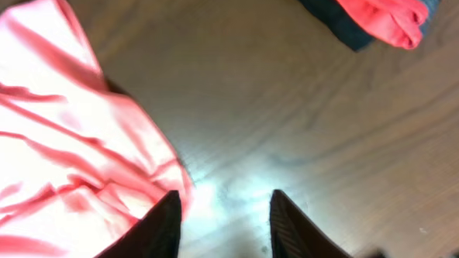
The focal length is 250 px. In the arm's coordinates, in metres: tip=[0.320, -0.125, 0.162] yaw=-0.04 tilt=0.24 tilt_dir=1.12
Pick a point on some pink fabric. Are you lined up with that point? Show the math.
Pink fabric: at (81, 166)
Going straight down, the gripper lands at: (210, 116)
Offset right in the image ≈ -0.137 m
Offset up in the image ≈ -0.053 m
Image right, in the arm's axes = (cos(yaw), sin(yaw)) = (cos(-0.04), sin(-0.04)) = (0.999, -0.040)
Image up, in the arm's axes = (-sin(yaw), cos(yaw)) = (0.040, 0.999)
Move = offset right × image right + offset up × image up = -0.137 × (0.999, -0.040) + (-0.053) × (0.040, 0.999) = (-0.139, -0.047) m
Target = tip + move = (0.320, -0.125) + (-0.139, -0.047) = (0.181, -0.172) m
Length of the move = √((-0.139)² + (-0.047)²) = 0.147 m
Lined up (within 0.02 m)? 0.147 ≥ 0.02, so no
